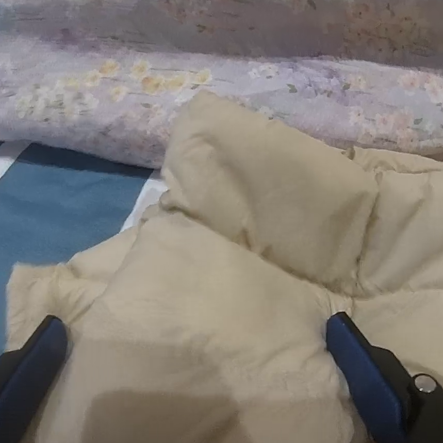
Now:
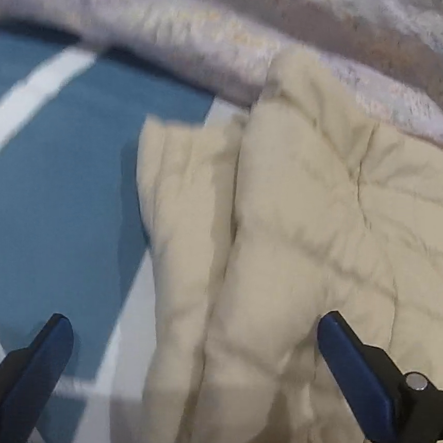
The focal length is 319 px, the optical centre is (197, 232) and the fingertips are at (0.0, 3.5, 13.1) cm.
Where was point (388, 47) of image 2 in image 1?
[376, 17]
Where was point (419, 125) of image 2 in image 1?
out of view
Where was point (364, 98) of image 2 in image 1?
[364, 113]
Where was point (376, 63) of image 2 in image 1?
[370, 50]
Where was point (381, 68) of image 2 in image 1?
[380, 55]
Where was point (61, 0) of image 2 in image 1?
out of view
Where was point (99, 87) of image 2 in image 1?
[6, 203]
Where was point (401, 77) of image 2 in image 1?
[414, 59]
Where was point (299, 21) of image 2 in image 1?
[227, 27]
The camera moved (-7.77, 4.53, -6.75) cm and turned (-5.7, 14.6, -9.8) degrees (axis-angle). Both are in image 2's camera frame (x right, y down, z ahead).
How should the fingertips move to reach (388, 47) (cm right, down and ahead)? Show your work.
Match in image 1: (376, 17)
Lens distortion: too large to triangulate
Estimated depth: about 18.9 cm
Right of the camera: about 15.4 cm
Down from the camera: about -14.8 cm
From the fingertips = (right, down, depth) - fingertips = (15.4, -14.8, 18.9) - (0.0, 3.5, 13.1) = (15.4, -18.3, 5.8) cm
Would the fingertips close on that exact spot? no
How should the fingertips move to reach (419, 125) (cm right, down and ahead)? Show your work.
Match in image 1: out of view, so can't triangulate
Estimated depth: about 21.5 cm
Right of the camera: about 19.2 cm
Down from the camera: about -9.2 cm
From the fingertips = (right, down, depth) - fingertips = (19.2, -9.2, 21.5) - (0.0, 3.5, 13.1) = (19.2, -12.7, 8.4) cm
Would the fingertips close on that exact spot? no
